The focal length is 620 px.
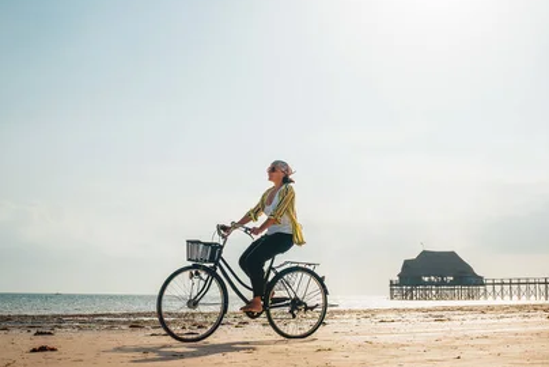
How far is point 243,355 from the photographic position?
6.41 m

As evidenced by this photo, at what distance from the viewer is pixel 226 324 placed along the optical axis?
11.9 metres

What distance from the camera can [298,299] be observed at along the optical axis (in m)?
8.78

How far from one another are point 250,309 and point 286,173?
196cm

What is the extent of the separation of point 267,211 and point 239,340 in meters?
1.79

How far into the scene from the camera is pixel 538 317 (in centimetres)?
1447

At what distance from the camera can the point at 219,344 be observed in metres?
7.71

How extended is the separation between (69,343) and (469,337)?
5222 mm

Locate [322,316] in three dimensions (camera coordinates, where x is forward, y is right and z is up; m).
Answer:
(8.96, 0.70, -1.93)

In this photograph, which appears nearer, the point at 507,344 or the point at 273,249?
the point at 507,344

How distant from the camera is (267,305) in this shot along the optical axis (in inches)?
337

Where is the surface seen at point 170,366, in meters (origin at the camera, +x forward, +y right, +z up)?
(5.57, -0.92, -1.63)

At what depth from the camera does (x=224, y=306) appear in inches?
336

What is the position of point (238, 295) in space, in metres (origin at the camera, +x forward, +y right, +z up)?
(8.71, -0.50, -1.57)

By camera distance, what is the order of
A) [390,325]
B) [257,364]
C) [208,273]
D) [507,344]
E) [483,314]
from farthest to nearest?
1. [483,314]
2. [390,325]
3. [208,273]
4. [507,344]
5. [257,364]

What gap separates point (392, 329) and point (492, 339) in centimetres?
266

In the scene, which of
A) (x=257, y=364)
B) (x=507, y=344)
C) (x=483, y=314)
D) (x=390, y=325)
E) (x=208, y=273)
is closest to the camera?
(x=257, y=364)

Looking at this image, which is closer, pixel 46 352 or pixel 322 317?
pixel 46 352

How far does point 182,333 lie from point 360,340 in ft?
7.87

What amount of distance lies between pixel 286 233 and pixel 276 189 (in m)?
0.63

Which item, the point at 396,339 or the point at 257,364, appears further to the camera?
the point at 396,339

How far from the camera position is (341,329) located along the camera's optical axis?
1047cm

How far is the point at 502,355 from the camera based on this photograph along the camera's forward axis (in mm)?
5802
